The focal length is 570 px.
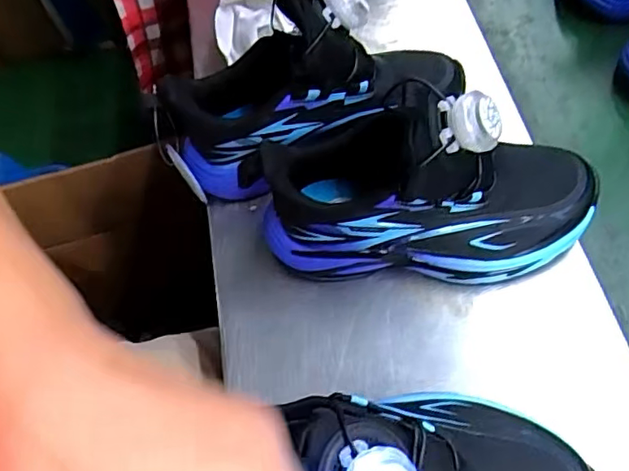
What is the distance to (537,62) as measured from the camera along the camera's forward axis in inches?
18.51

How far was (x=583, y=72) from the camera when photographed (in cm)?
46.1

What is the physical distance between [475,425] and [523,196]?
0.133 m

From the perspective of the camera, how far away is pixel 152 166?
2.504 feet

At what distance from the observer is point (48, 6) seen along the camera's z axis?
1421mm

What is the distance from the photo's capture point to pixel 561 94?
0.455 metres

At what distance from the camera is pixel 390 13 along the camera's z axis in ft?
1.627

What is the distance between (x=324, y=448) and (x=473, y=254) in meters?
0.165

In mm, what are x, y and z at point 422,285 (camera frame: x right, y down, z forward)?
(70, 32, 370)

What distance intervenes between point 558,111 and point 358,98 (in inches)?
6.96

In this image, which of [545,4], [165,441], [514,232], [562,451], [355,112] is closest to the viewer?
[165,441]

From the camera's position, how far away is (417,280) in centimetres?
37.2

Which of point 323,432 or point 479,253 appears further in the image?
point 479,253

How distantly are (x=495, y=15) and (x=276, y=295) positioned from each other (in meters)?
0.316

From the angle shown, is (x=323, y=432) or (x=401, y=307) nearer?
(x=323, y=432)

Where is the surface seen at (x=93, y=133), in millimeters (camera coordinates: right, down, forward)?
(-664, -307, 1724)

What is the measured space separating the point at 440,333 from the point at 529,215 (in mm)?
88

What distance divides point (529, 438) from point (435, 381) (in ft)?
0.223

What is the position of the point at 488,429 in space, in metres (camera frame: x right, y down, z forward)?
(0.086, 0.096, 0.283)

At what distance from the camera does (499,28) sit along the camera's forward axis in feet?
1.600

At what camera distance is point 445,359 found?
34.3cm

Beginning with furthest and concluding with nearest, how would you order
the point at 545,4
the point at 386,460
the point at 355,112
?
the point at 545,4 → the point at 355,112 → the point at 386,460

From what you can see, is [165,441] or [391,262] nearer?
[165,441]
